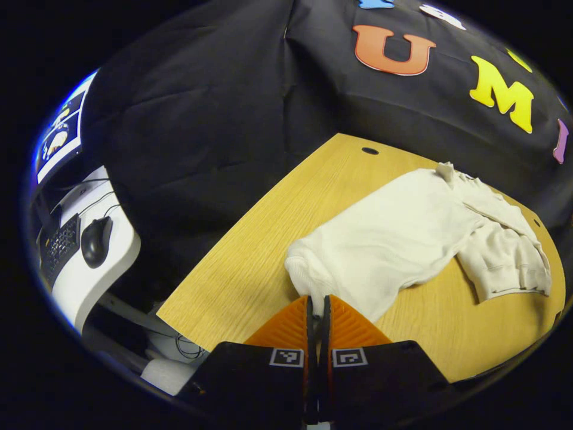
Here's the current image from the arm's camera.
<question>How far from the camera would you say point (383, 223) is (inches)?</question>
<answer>8.8 inches</answer>
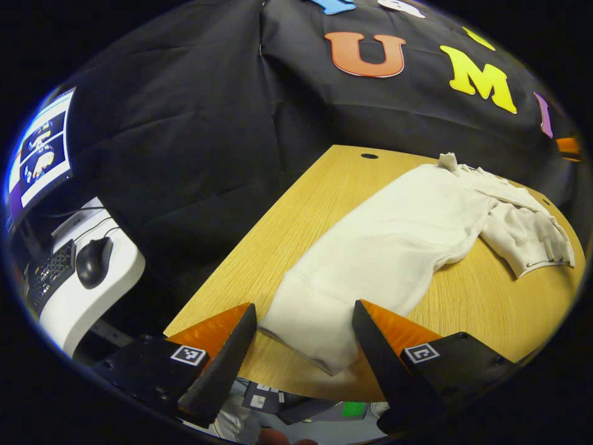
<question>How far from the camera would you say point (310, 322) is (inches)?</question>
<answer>5.1 inches</answer>
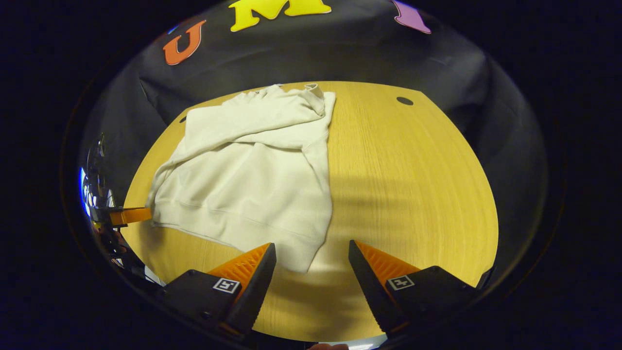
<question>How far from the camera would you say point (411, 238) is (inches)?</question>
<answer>6.3 inches</answer>
